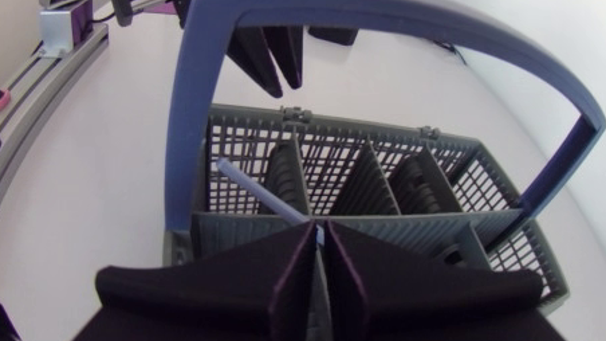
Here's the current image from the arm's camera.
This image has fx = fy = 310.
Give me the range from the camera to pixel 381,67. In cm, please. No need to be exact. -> Somewhere near 57 cm.
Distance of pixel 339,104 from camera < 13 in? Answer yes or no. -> No
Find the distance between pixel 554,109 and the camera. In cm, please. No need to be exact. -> It's 51 cm away.
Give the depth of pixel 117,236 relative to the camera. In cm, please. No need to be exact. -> 21 cm, roughly.
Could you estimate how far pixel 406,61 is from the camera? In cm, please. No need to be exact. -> Pixel 406,61 sits about 64 cm away.
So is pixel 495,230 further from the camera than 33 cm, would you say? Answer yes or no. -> No
